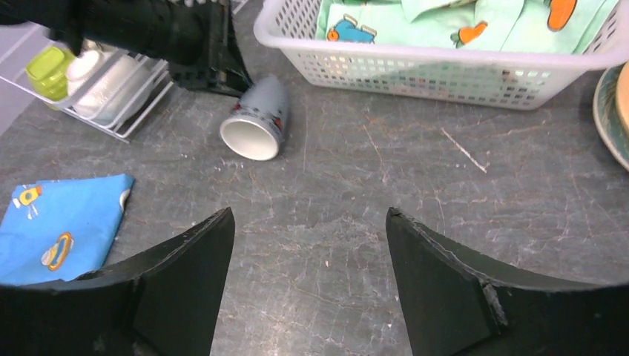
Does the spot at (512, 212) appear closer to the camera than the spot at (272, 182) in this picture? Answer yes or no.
Yes.
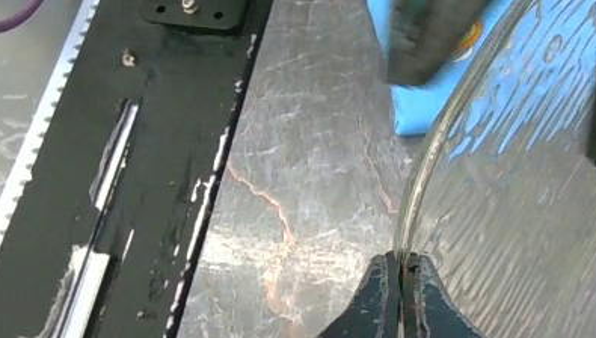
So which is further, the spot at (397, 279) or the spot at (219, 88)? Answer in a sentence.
Depth comparison of the spot at (397, 279) and the spot at (219, 88): the farther is the spot at (219, 88).
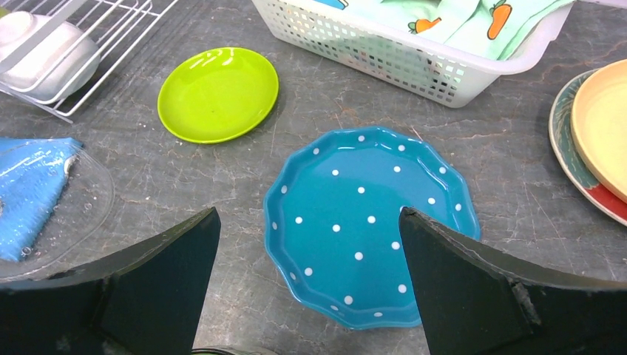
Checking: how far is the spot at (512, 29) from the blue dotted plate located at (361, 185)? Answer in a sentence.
The blue dotted plate located at (361, 185) lies at a distance from the spot at (512, 29) of about 0.207m.
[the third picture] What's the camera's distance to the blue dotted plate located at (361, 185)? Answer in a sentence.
The camera is separated from the blue dotted plate located at (361, 185) by 0.327m.
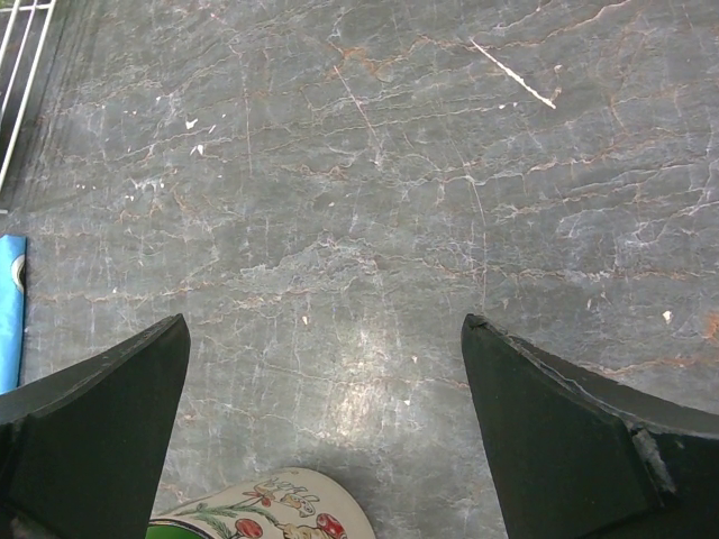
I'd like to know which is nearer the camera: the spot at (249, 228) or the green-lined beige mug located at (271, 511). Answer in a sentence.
Comparing the spot at (249, 228) and the green-lined beige mug located at (271, 511), the smaller distance from the camera belongs to the green-lined beige mug located at (271, 511).
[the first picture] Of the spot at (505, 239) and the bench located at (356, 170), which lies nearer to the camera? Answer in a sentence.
Between the bench located at (356, 170) and the spot at (505, 239), the nearer to the camera turns out to be the spot at (505, 239).
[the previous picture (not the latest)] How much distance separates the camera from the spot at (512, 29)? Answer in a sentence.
The spot at (512, 29) has a depth from the camera of 0.303m.
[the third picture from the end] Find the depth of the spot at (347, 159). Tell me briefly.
The spot at (347, 159) appears at a camera distance of 0.394m.
